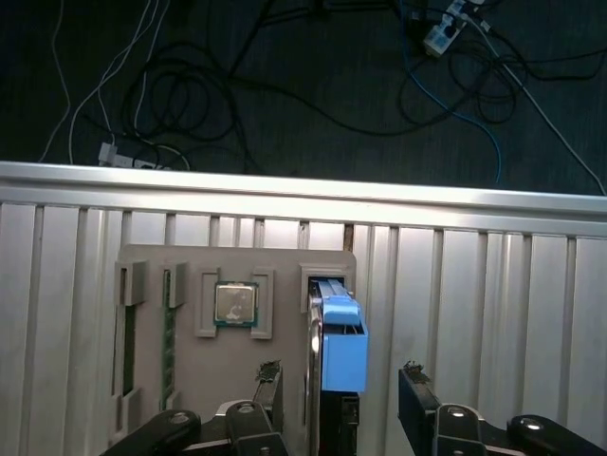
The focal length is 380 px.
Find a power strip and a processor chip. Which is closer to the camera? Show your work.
Power strip: at (445, 33), depth ≈ 113.3 cm
Processor chip: at (234, 303), depth ≈ 31.2 cm
Depths: 31.2 < 113.3
Closer to the camera: processor chip
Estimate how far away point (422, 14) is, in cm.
112.6
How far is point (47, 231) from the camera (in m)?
0.33
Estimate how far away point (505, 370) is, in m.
0.33
